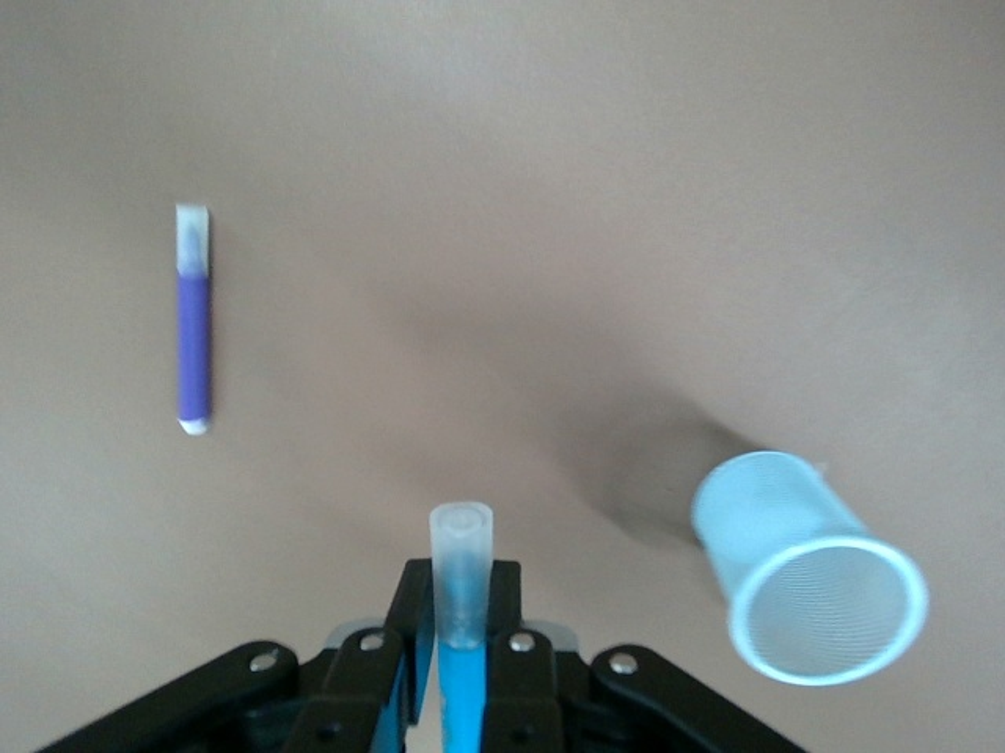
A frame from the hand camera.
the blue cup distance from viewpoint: 285 mm
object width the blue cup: 89 mm
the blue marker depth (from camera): 144 mm
